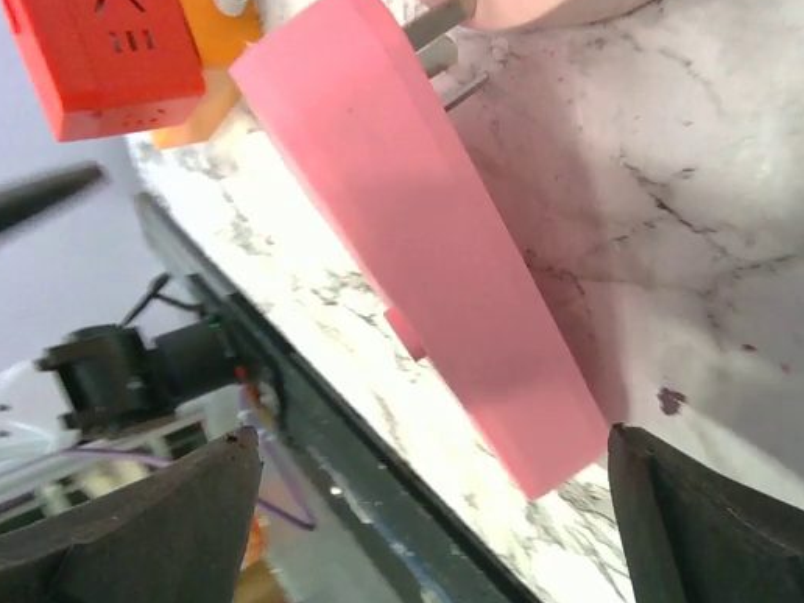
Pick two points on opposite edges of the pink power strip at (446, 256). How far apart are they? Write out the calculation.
Actual size ≈ 12.7 cm
Endpoints: (294, 18), (582, 468)
Apparent size = √((582 - 294)² + (468 - 18)²) = 534 px
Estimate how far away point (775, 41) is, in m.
0.11
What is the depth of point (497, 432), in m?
0.15
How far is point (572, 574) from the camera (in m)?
0.24
